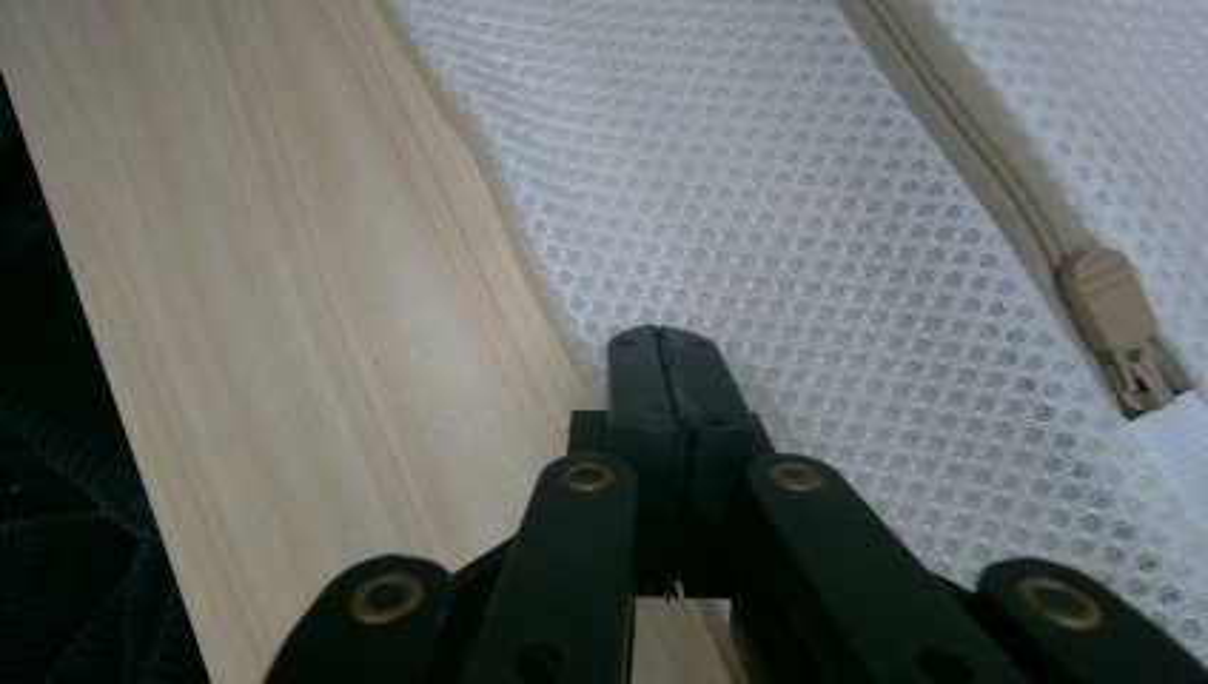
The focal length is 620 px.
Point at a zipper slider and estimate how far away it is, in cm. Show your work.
Position in the image: (1101, 286)
Edge pixels: (1086, 255), (1156, 404)
Apparent size = sqrt((1156 - 1086)^2 + (404 - 255)^2) = 165 px
Physical size ≈ 2.7 cm
Distance from the camera = focal length * physical size / apparent size = 620 * 2.7 / 165 = 10.1 cm
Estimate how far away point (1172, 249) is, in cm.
10.6
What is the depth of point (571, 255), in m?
0.119
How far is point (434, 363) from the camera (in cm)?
12.0
